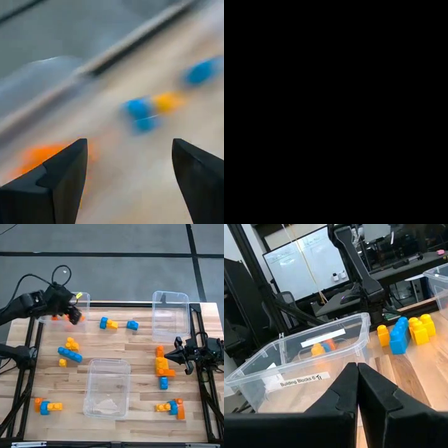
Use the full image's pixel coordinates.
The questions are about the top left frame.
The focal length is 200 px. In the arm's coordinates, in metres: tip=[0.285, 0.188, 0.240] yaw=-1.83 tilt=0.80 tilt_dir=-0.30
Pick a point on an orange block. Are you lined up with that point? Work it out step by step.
Orange block: at (37, 155)
Where the gripper would land if lowered vertically: (113, 190)
Offset right in the image ≈ -0.119 m
Offset up in the image ≈ 0.047 m
Image right, in the arm's axes = (cos(yaw), sin(yaw)) = (cos(-1.83), sin(-1.83)) = (-0.256, -0.967)
Image up, in the arm's axes = (-sin(yaw), cos(yaw)) = (0.967, -0.256)
Move = offset right · image right + offset up · image up = -0.119 · (-0.256, -0.967) + 0.047 · (0.967, -0.256) = (0.076, 0.103) m
Target = tip + move = (0.285, 0.188) + (0.076, 0.103) = (0.361, 0.291) m
Distance to move = √(0.076² + 0.103²) = 0.128 m
Lined up (within 0.02 m)? 0.128 ≥ 0.02, so no
